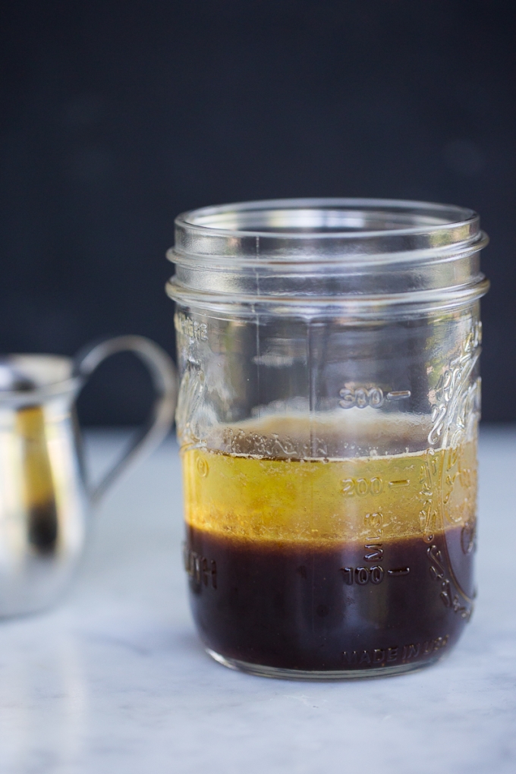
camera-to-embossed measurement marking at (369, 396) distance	39.8 cm.
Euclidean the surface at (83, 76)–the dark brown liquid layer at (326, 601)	30.8 cm.
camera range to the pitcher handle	51.0 cm.
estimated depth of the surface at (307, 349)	39.8 cm.
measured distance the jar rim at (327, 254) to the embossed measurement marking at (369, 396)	4.6 cm.
